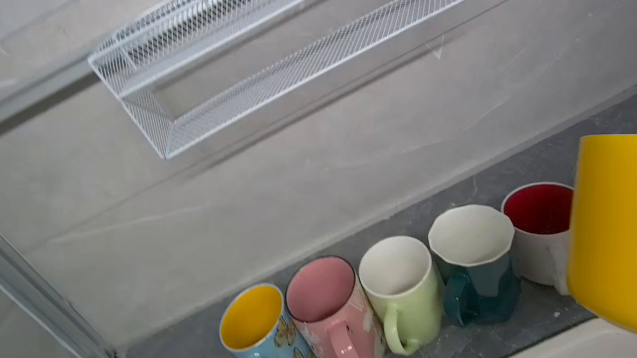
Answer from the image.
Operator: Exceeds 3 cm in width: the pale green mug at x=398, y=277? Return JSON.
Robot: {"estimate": true}
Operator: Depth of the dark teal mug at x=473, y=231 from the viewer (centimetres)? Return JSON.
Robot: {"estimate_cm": 40.9}
